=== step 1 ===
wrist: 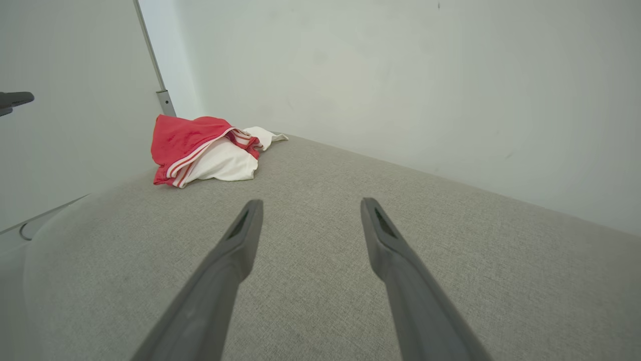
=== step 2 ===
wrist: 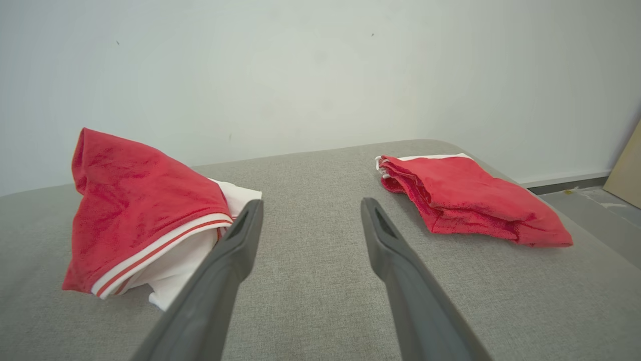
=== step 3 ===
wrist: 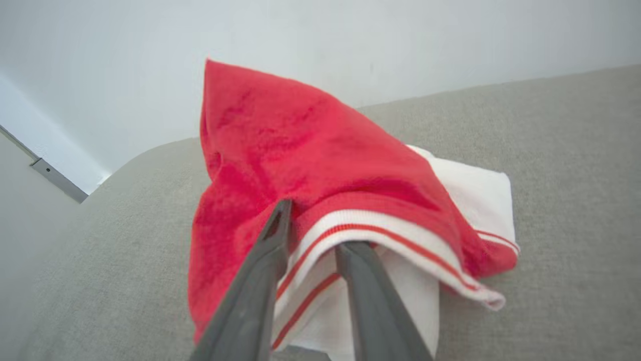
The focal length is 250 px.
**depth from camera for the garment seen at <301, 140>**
12.4 cm

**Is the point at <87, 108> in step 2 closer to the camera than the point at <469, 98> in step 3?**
No

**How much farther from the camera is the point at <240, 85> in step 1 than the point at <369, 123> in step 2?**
19.5 cm

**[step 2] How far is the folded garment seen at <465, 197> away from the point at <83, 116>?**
81.6 cm

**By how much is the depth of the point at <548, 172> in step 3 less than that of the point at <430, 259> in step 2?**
7.3 cm

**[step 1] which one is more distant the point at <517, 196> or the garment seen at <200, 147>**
The point at <517, 196>

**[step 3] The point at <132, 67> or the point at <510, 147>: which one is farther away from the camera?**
The point at <132, 67>

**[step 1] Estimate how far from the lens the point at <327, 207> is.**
30.5 cm

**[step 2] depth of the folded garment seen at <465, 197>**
23.7 cm

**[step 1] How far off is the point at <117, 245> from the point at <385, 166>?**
39.2 cm

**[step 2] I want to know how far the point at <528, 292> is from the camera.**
20.1 cm

